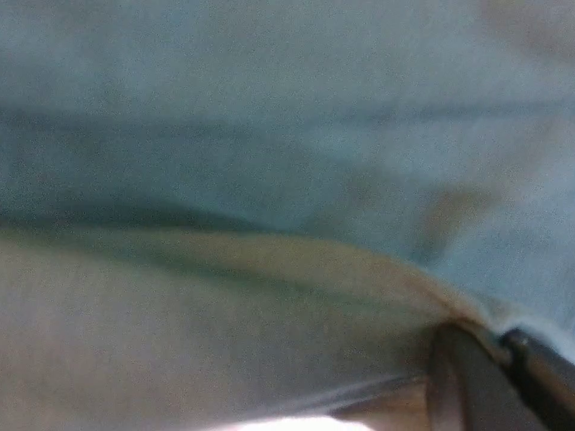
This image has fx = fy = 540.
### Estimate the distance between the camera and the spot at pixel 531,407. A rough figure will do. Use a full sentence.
The spot at pixel 531,407 appears at a camera distance of 9 centimeters.

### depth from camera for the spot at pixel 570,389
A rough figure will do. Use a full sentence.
The spot at pixel 570,389 appears at a camera distance of 9 centimeters.

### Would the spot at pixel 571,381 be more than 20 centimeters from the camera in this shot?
no

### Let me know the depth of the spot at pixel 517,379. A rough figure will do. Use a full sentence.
The z-distance from the camera to the spot at pixel 517,379 is 9 centimeters.

